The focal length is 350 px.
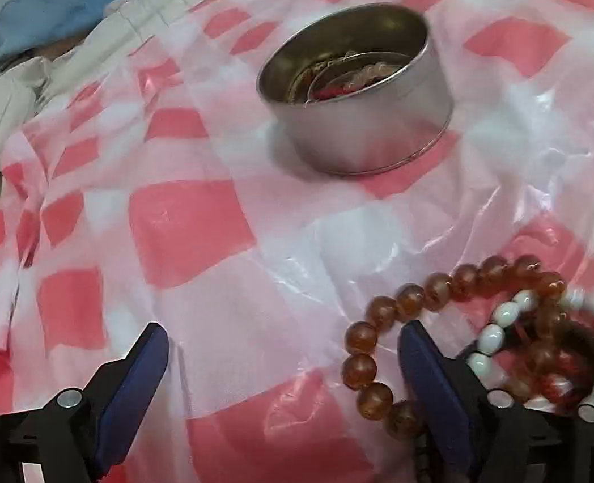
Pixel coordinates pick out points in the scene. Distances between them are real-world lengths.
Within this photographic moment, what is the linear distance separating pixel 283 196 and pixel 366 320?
78 millimetres

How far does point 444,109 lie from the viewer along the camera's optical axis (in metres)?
0.156

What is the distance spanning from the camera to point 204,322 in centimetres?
12.7

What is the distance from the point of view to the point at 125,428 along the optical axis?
73 mm

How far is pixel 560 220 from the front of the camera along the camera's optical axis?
109 millimetres

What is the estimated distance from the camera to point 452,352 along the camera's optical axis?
4.07 inches

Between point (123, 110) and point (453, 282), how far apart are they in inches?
14.61

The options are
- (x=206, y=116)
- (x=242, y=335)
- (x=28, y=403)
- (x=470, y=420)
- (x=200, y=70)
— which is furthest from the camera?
(x=200, y=70)

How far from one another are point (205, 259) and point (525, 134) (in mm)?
155

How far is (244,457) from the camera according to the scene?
9.6 centimetres

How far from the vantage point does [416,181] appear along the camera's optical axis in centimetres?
15.1

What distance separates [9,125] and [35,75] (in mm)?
261

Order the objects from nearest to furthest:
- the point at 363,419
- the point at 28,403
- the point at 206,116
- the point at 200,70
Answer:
the point at 363,419 → the point at 28,403 → the point at 206,116 → the point at 200,70

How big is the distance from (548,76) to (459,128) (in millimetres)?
68

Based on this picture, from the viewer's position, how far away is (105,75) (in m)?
0.403

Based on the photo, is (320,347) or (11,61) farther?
(11,61)

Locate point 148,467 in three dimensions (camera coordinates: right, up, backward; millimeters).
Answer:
(-52, -82, -99)

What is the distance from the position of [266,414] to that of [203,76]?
28.9 cm

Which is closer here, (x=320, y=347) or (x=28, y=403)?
(x=320, y=347)

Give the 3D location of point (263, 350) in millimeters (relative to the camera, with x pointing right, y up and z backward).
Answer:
(-11, -38, -117)

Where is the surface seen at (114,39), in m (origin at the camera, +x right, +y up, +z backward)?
(-0.362, 0.405, -0.545)

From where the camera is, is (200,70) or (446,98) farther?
(200,70)

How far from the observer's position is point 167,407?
11.0cm
